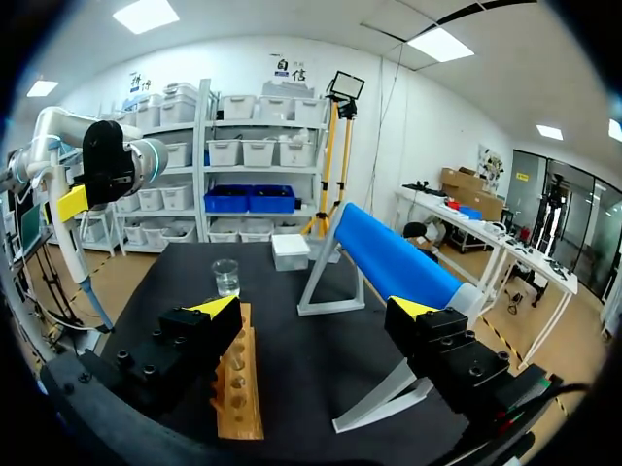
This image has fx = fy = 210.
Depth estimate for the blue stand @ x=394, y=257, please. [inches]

Around 8.6 inches.

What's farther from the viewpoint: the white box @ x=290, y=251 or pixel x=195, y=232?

Pixel x=195, y=232, it's more distant.

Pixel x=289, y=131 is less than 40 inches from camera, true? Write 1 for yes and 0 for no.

0

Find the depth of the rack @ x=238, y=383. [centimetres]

It's about 19.5 centimetres away.

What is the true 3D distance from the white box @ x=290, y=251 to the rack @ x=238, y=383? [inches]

Close to 16.9 inches.

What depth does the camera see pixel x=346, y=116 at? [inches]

Approximately 71.6 inches.

